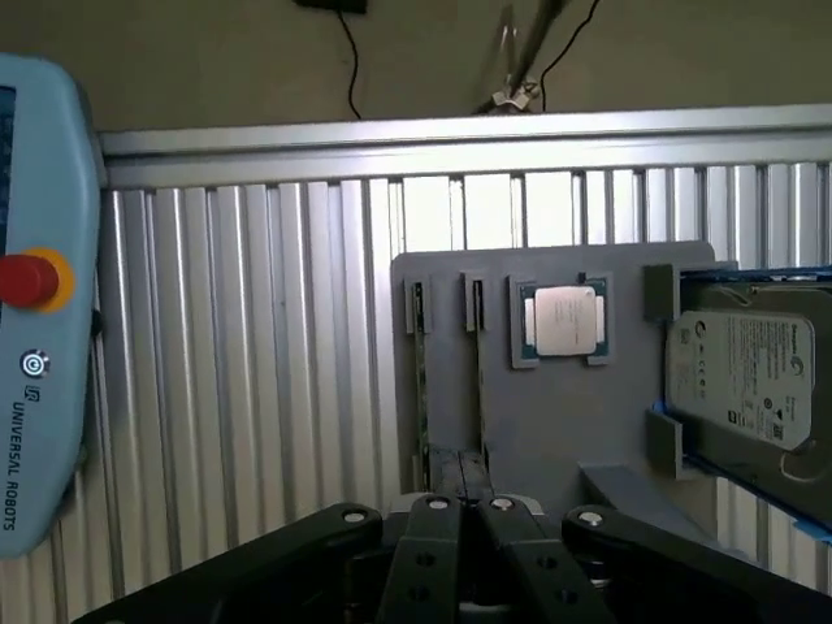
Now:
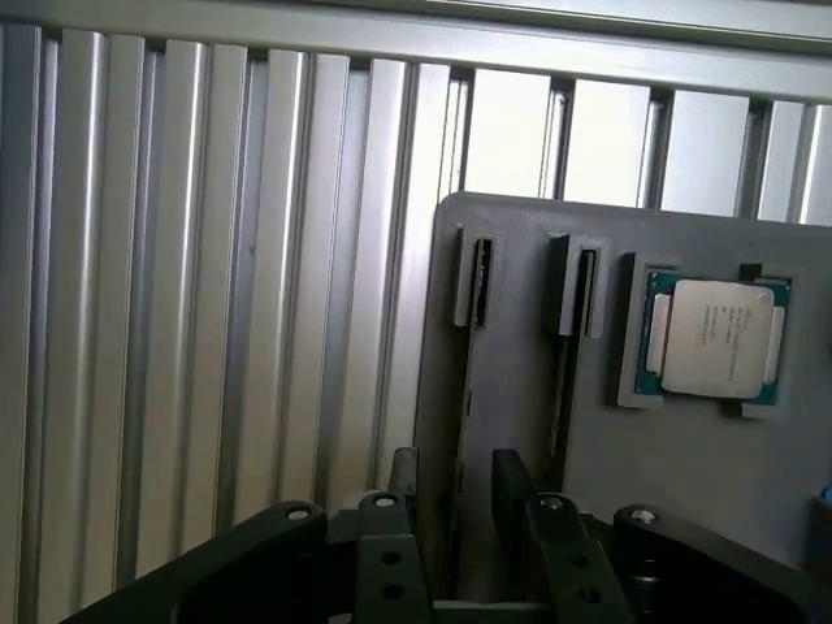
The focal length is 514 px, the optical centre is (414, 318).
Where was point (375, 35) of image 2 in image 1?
[340, 167]
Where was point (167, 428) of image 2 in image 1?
[245, 420]
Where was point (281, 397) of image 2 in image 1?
[312, 391]
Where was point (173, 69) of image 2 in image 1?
[223, 203]
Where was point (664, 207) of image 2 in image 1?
[529, 244]
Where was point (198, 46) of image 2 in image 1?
[236, 187]
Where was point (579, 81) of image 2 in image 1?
[465, 176]
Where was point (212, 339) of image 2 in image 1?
[266, 362]
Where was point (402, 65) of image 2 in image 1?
[358, 182]
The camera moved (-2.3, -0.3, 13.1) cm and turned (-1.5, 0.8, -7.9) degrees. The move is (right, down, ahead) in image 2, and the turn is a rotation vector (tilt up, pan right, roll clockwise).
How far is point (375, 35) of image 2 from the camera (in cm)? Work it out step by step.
Same point in image 1: (340, 167)
Lens distortion: small
Corrected for the turn = (340, 167) rotated by (1.5, -0.8, 7.9) degrees = (355, 143)
Disparity in y = 143 - 35 = 108 px
Pixels from centre = 143 - 318 = -175 px
Depth = (focal length · move down - pixels from centre · move ahead) / disparity = (514 · (-0.3) - (-175) · 13.1) / 108 = (-154.2 - (-2292.5)) / 108 = 2138.3 / 108 = 19.8 cm
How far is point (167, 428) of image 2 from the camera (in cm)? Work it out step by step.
Same point in image 1: (245, 420)
Lens distortion: small
Corrected for the turn = (245, 420) rotated by (1.5, -0.8, 7.9) degrees = (226, 382)
Disparity in x = 226 - 167 = 59 px
Pixels from centre = 226 - 414 = -188 px
Depth = (focal length · move right - pixels from centre · move ahead) / disparity = (514 · (-2.3) - (-188) · 13.1) / 59 = (-1182.2 - (-2462.8)) / 59 = 1280.6 / 59 = 21.7 cm
